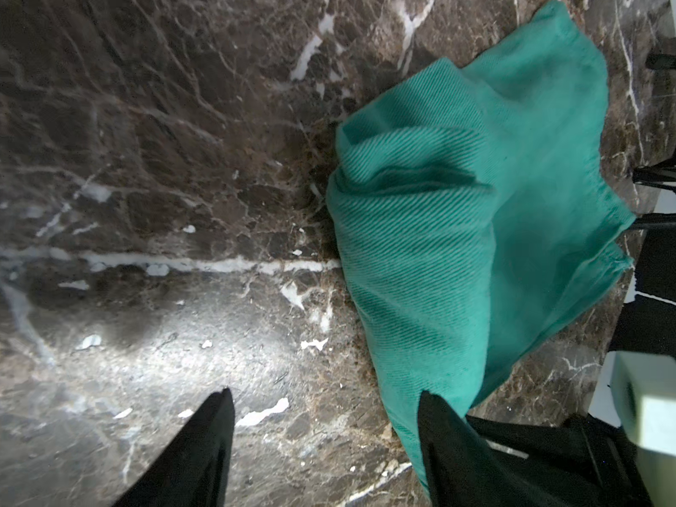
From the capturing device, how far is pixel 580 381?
0.46m

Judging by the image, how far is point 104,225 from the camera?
0.360 feet

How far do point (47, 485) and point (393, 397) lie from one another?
16.4cm

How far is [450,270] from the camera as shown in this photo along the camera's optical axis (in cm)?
12.9

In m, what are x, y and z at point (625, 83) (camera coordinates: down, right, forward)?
(-0.201, 0.363, 0.359)

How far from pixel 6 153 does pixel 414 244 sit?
15.1 cm

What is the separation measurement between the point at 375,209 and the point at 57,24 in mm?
128

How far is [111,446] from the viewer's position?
0.12 meters

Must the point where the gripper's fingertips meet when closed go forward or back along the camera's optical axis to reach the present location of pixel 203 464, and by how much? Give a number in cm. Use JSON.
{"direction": "back", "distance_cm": 2.2}

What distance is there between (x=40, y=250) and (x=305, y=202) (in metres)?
0.11

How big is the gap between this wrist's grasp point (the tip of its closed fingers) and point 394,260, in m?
0.06

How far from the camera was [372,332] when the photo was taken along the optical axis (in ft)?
0.53

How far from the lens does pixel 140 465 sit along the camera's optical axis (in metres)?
0.13

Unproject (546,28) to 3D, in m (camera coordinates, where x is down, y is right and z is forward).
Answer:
(-0.169, 0.167, 0.226)

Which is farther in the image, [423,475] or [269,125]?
[423,475]

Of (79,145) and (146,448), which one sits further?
(146,448)

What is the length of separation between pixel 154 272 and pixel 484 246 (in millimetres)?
147

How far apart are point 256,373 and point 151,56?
14.5cm

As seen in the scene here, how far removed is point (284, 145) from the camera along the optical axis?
0.466 ft

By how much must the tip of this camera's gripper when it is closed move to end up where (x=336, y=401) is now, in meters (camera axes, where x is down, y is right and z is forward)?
(0.044, 0.001, 0.094)

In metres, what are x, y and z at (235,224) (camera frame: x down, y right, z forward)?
(-0.013, -0.049, 0.136)

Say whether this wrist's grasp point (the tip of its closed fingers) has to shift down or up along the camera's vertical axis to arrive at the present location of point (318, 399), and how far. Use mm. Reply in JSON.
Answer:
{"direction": "down", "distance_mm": 38}

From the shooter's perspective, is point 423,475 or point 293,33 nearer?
point 293,33

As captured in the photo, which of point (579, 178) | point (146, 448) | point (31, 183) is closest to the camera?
point (31, 183)

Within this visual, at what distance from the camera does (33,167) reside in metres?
0.10

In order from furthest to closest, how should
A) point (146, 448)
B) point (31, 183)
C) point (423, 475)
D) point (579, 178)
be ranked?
point (579, 178) > point (423, 475) > point (146, 448) > point (31, 183)

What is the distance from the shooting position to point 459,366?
0.15 metres
